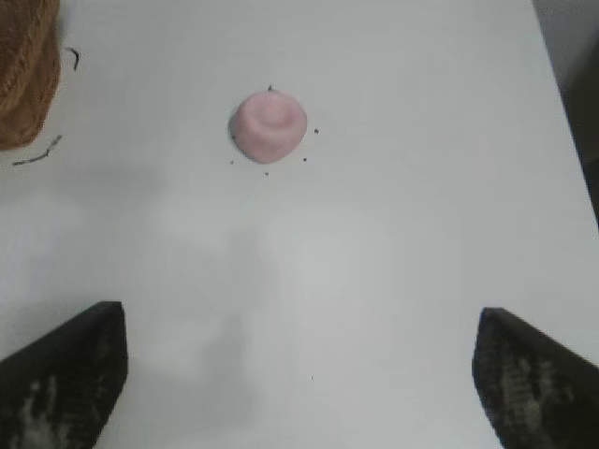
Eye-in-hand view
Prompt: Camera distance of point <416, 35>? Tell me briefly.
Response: Approximately 40.2 cm.

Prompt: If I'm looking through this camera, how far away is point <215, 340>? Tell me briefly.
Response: Roughly 33.2 cm.

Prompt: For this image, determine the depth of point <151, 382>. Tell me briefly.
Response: Approximately 32.4 cm.

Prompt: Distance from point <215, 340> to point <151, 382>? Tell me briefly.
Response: About 5.0 cm apart.

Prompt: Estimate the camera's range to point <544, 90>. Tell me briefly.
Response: Around 38.8 cm.

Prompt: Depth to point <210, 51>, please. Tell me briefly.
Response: Its depth is about 39.6 cm.

